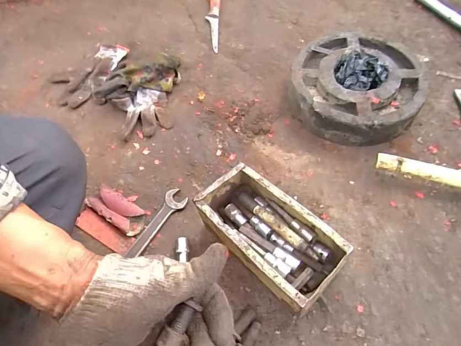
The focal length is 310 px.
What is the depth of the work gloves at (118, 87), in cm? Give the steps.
Endpoints: (49, 79), (181, 79)
Real size: about 28.4 cm
Size in pixels = 181 - 49 = 132 px
Depth = focal length * real size / size in pixels = 310 * 28.4 / 132 = 66.7 cm
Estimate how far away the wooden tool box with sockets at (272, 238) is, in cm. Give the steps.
Endpoints: (207, 187), (329, 284)
Real size: about 22.8 cm
Size in pixels = sqrt((329 - 207)^2 + (284 - 187)^2) = 156 px
Depth = focal length * real size / size in pixels = 310 * 22.8 / 156 = 45.3 cm
